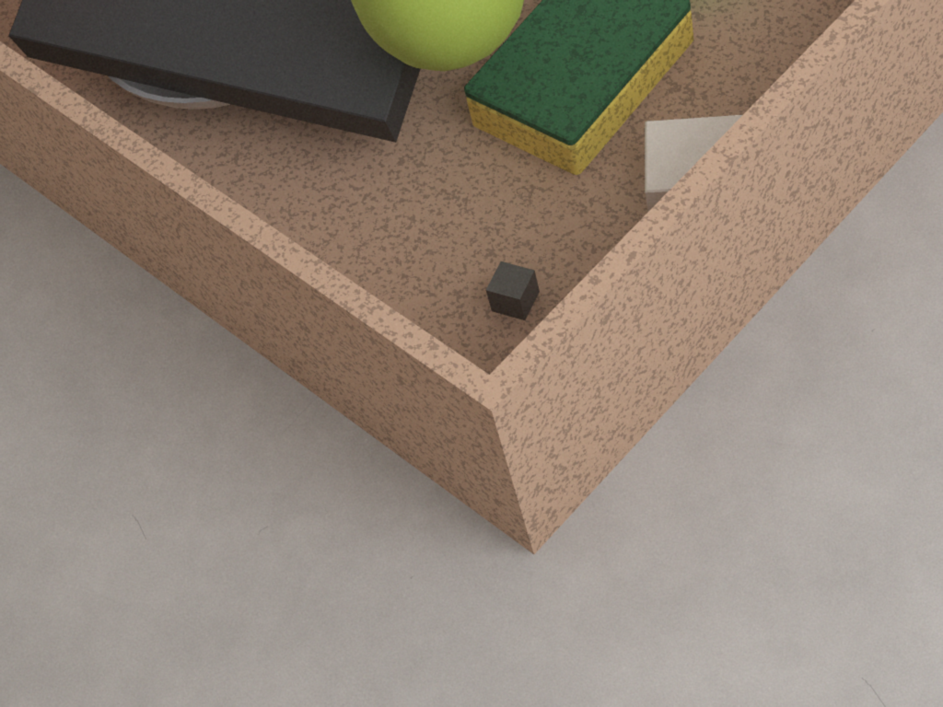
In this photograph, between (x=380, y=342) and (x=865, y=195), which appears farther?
(x=865, y=195)

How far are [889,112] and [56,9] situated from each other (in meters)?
0.415

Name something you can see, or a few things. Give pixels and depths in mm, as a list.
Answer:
- block [512, 290]: 873 mm

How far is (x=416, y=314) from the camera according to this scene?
2.941 ft

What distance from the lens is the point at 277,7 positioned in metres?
0.927

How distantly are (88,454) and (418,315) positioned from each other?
6.65 inches

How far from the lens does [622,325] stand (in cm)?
76.8

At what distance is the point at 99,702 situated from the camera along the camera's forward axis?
0.813 m

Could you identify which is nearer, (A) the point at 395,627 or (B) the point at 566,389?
(B) the point at 566,389

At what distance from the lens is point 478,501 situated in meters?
0.820

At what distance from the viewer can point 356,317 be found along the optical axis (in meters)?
0.755

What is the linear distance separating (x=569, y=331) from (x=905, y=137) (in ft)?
0.824

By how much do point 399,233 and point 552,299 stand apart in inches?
3.53

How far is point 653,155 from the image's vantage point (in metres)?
0.892

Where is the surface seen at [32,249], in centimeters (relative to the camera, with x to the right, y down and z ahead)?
(-22.5, -5.3, 96.2)

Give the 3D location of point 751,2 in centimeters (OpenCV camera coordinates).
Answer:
(14.5, -18.2, 97.1)

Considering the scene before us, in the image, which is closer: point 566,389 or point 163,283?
point 566,389

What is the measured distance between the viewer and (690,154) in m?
0.888
